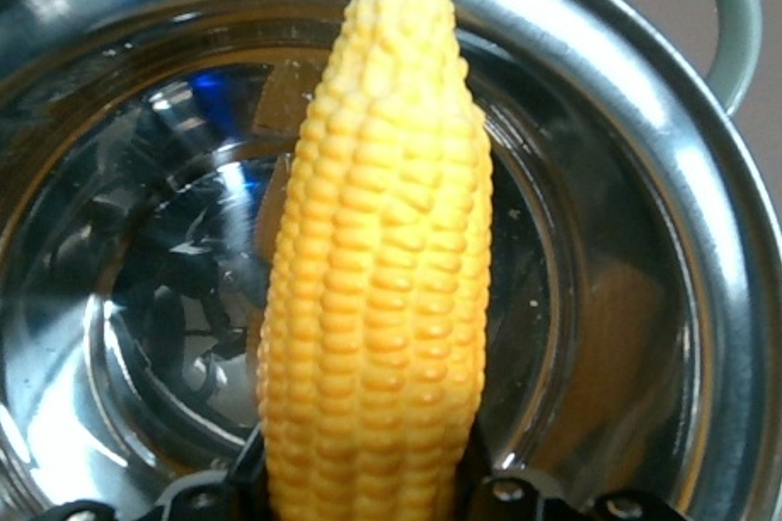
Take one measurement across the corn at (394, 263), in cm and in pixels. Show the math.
Physical span ~ 4.0 cm
Edge pixels: (274, 258), (487, 268)
Span in the image = sqrt((487 - 274)**2 + (268 - 258)**2) = 213 px
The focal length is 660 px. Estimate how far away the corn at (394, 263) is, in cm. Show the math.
Depth = focal length * physical span / span in the image = 660 * 4.0 / 213 = 12.4 cm
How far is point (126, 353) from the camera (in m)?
0.229
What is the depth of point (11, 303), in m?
0.195
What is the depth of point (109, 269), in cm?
22.5
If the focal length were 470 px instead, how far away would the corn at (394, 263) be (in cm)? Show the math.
Depth = focal length * physical span / span in the image = 470 * 4.0 / 213 = 8.8 cm
